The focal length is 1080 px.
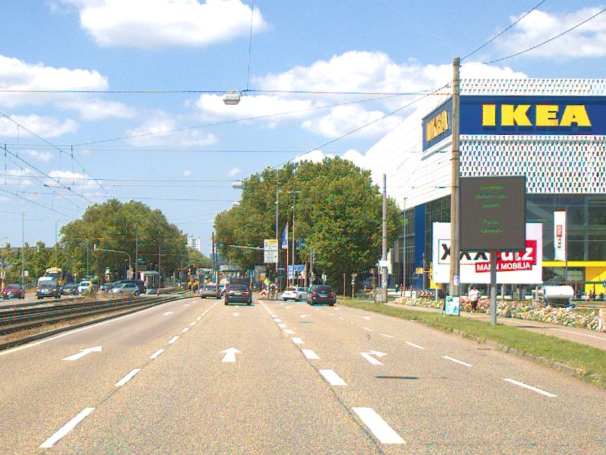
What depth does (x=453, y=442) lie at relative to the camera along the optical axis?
10.3 m

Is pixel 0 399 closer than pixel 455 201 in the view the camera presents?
Yes

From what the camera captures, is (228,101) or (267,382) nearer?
(267,382)

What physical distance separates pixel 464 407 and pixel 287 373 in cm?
515

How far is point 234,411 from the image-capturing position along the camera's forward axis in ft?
41.8

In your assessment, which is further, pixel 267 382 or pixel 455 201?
pixel 455 201

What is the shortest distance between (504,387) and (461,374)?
1995 mm

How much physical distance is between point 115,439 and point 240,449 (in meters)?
1.48

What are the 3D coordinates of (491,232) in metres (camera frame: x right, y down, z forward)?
(7.07, 0.20, 40.90)

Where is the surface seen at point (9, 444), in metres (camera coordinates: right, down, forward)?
(-2.77, 1.95, 10.07)

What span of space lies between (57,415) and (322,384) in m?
5.05

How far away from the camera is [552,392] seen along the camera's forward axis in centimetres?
1582

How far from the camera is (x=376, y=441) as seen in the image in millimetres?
10350

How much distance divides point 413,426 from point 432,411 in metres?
1.39

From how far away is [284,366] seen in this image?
19.6 metres

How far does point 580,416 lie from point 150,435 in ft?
17.6

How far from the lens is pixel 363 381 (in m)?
16.8

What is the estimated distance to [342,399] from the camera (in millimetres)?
14059

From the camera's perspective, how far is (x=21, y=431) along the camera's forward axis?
1078cm

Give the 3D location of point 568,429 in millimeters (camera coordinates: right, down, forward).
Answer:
(2844, 2062, 11610)

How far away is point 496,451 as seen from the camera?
991 centimetres

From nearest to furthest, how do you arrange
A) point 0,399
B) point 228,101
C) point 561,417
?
point 561,417 → point 0,399 → point 228,101

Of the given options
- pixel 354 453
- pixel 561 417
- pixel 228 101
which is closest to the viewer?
pixel 354 453
